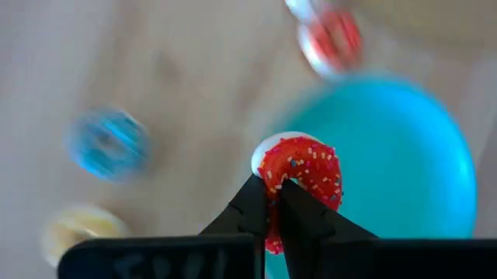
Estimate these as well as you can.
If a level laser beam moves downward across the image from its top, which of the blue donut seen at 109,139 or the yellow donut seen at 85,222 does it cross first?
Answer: the blue donut
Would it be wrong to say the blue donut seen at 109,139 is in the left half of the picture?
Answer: no
